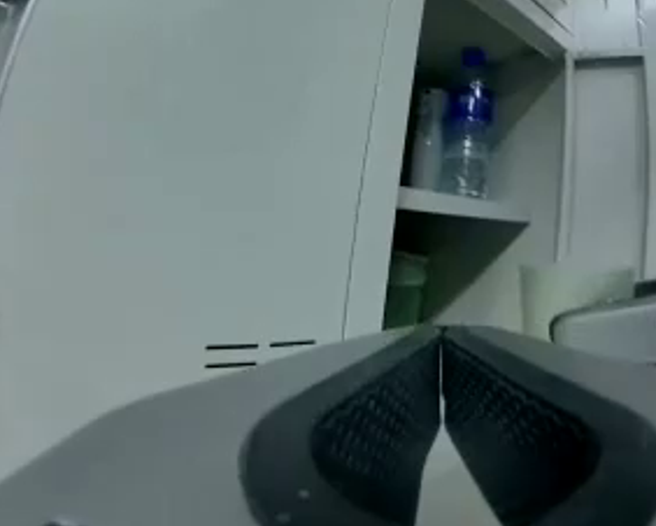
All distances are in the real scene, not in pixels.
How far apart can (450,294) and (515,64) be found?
0.374 m

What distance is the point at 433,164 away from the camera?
47.2 centimetres

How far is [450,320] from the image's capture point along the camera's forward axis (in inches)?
21.24

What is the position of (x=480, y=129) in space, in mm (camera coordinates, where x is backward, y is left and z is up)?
(-413, -201, 174)

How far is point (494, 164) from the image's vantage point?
45.0cm

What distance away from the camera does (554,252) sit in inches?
14.69

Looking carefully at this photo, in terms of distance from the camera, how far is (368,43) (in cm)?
20.3

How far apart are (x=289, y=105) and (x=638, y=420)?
0.668 feet

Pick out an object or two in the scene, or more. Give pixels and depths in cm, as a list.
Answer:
- closed locker door (168, 98): 16.6 cm

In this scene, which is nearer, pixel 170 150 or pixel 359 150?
pixel 170 150

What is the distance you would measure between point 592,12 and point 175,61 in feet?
1.825

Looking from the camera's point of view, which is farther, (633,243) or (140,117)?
(633,243)

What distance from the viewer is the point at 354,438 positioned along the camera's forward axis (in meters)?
0.077

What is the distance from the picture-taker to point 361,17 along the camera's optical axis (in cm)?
19.6

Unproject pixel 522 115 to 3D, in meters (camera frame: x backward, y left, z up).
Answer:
(-0.402, -0.265, 0.197)

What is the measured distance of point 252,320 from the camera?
0.210 meters

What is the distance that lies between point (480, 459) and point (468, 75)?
471 millimetres
